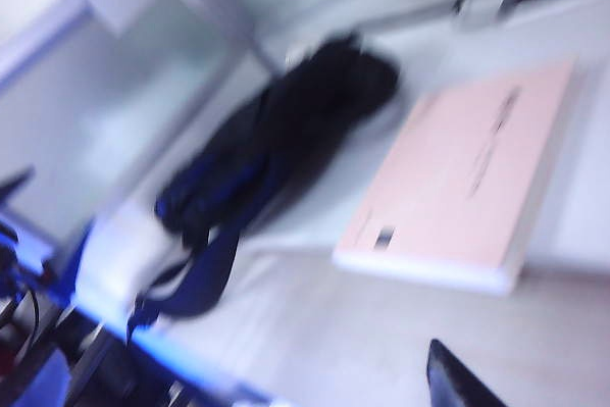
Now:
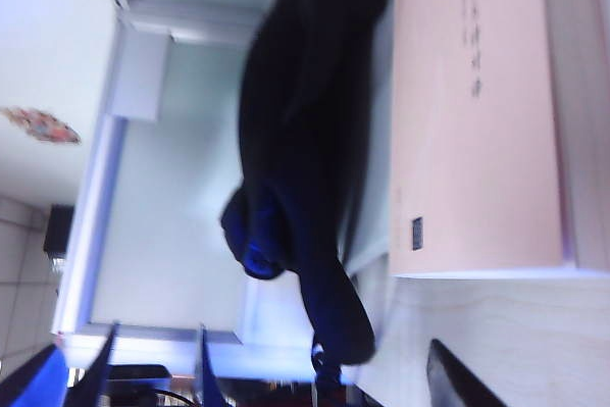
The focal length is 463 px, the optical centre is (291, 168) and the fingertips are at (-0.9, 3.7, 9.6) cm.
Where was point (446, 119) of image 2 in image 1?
[438, 195]
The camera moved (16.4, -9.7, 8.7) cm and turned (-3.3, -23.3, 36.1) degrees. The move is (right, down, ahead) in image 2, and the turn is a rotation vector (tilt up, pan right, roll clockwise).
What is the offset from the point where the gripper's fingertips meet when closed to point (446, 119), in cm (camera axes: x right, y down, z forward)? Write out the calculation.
Match in image 1: (438, 195)
Lens distortion: small
With the camera's turn undone = (438, 195) rotated by (3.3, 23.3, -36.1) degrees = (652, -10)
Parallax in x = 652 - 446 = 206 px
Pixels from centre = 652 - 291 = 361 px
Depth = (focal length * move right - pixels from centre * move ahead) / parallax = (463 * 16.4 - 361 * 8.7) / 206 = (7593.2 - 3140.7) / 206 = 4452.5 / 206 = 21.6 cm
Right of the camera = (x - centre x) * depth / focal length = (446 - 291) * 21.6 / 463 = 7.2 cm
Down from the camera = (y - centre y) * depth / focal length = (119 - 168) * 21.6 / 463 = -2.3 cm
From the fingertips = (right, down, depth) - fingertips = (7.2, -2.3, 21.6) - (-0.9, 3.7, 9.6) = (8.1, -6.0, 12.0) cm
Is that point where the fingertips would close? no
